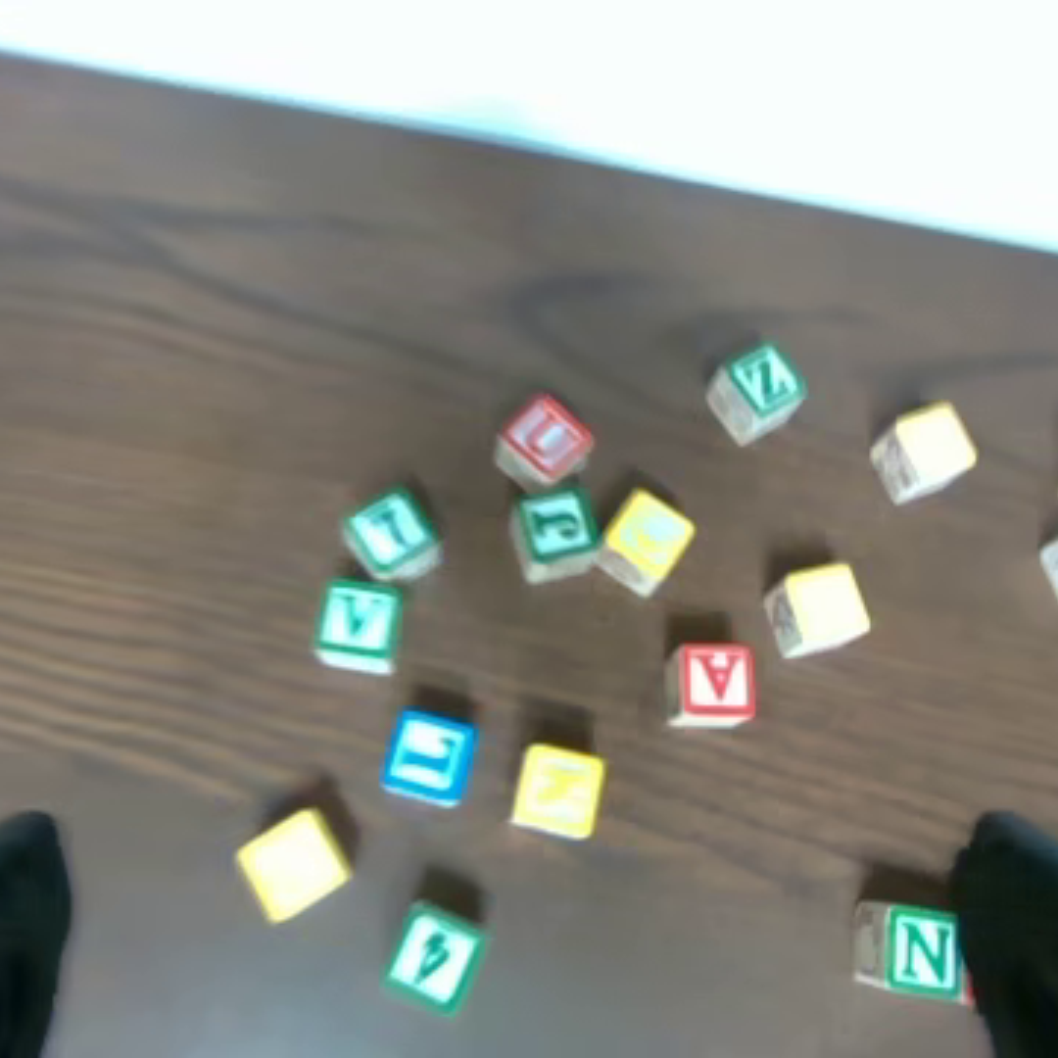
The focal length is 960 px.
For the yellow cube @ (292, 862) versus the red-faced cube @ (709, 665) in the camera frame, the vertical direction is down.
Left/right direction to push the yellow cube @ (292, 862) to the red-faced cube @ (709, 665): right.
